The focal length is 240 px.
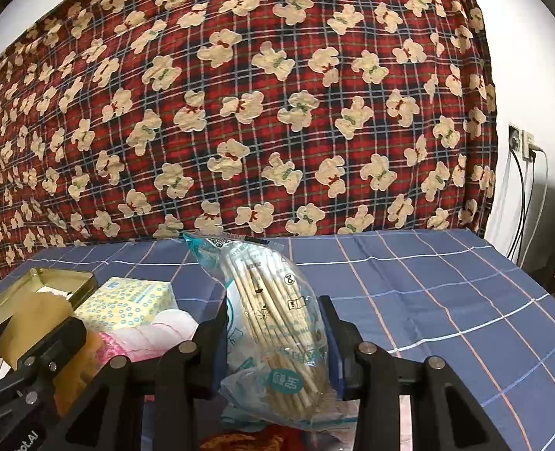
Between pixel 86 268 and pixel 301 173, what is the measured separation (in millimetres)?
454

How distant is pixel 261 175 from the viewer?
417 millimetres

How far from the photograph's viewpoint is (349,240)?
42.8cm

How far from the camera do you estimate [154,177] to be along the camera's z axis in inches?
15.51

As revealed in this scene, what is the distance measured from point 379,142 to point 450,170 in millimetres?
192

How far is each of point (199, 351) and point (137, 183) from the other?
1.381ft

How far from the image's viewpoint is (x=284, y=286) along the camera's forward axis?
10.3cm

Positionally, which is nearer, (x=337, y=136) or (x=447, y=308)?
(x=447, y=308)

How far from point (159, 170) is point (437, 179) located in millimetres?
558

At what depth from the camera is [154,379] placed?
0.196 feet

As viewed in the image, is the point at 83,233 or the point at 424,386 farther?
the point at 83,233

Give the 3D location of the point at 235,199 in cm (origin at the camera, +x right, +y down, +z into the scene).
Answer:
(-7.6, -4.8, 43.0)

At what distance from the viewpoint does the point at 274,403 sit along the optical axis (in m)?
0.074

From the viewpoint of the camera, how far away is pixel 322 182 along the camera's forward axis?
430 mm

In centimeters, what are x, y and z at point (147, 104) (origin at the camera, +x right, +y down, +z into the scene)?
(-22.7, -21.7, 33.7)

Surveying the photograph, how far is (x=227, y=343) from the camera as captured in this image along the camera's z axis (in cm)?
8.8

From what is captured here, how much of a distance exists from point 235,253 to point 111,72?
1.543ft

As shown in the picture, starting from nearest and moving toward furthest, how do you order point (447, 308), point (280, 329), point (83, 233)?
point (280, 329) < point (447, 308) < point (83, 233)

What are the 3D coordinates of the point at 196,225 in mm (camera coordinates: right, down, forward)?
(-157, -2, 448)

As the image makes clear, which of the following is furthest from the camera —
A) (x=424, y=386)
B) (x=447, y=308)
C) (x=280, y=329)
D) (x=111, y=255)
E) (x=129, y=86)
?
(x=111, y=255)

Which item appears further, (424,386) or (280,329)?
(280,329)

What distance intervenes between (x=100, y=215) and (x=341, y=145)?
1.682 feet

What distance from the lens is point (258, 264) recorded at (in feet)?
0.364
